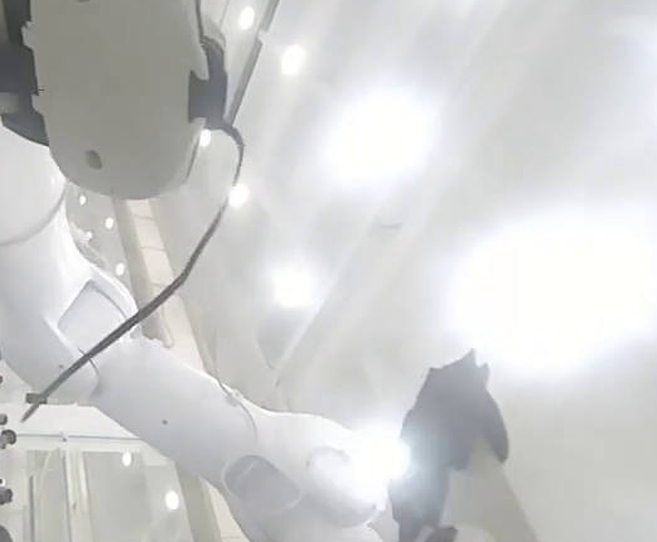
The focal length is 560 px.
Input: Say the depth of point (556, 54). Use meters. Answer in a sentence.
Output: I'd say 4.83 m.
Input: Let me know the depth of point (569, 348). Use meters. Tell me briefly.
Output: 4.37 m or so.
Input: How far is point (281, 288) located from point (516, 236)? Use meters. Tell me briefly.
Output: Roughly 2.46 m in a straight line.
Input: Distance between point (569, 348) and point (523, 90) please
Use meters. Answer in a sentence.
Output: They're about 1.91 m apart.
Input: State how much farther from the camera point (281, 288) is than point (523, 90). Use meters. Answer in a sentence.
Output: Point (281, 288) is 1.45 m farther back.
